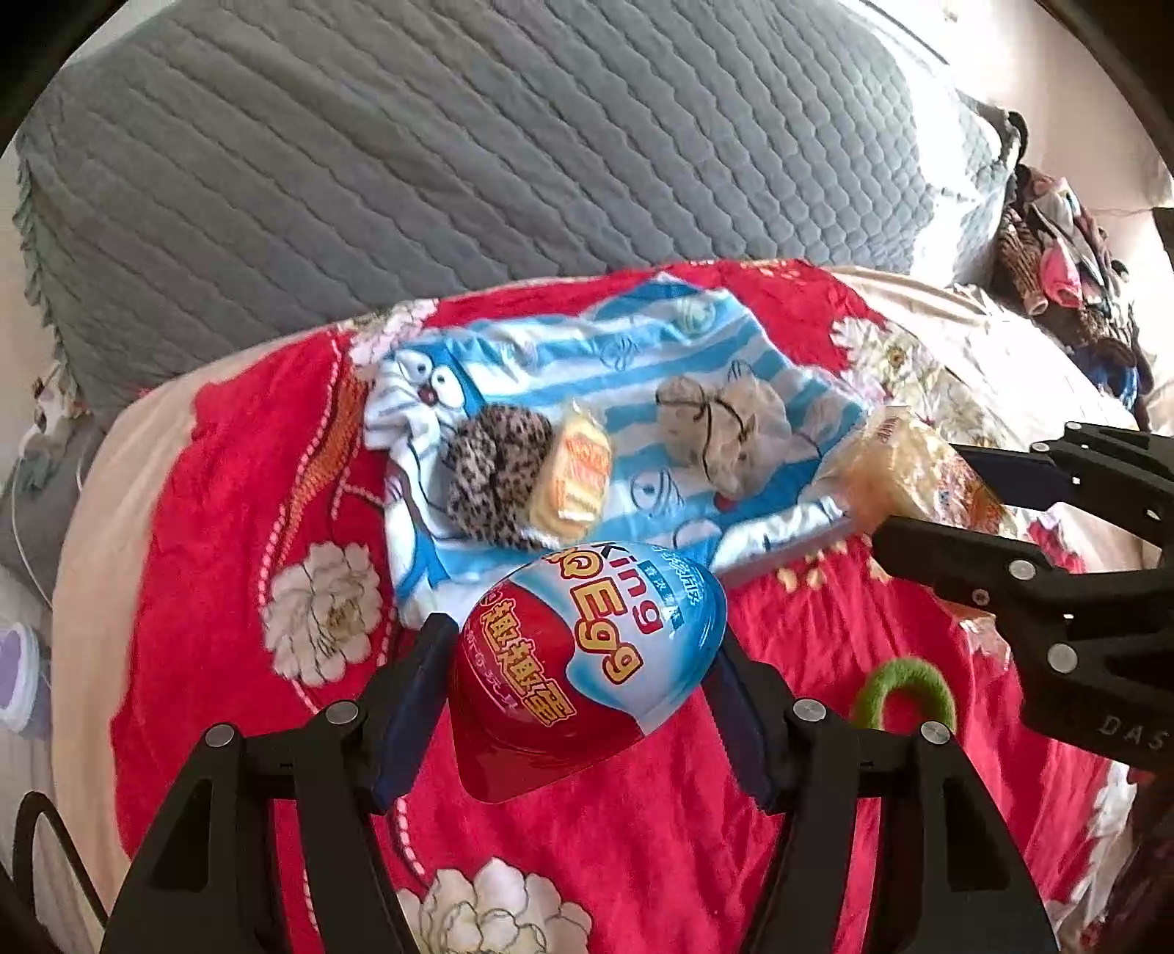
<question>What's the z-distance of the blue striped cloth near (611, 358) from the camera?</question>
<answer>365 mm.</answer>
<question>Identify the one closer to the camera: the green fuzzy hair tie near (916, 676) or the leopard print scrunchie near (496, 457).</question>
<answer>The green fuzzy hair tie.</answer>
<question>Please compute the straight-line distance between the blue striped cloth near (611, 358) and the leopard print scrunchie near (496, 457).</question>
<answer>142 mm.</answer>
